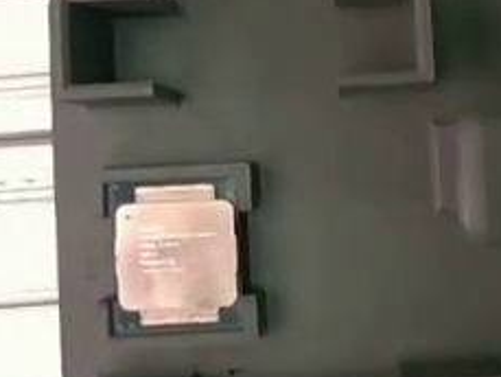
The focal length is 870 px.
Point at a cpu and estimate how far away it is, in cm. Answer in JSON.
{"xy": [180, 246], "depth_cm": 30.9}
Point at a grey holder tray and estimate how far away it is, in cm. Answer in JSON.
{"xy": [331, 316], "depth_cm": 32.4}
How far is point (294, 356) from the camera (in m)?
0.323
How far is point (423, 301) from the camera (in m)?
0.325
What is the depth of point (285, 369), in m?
0.323
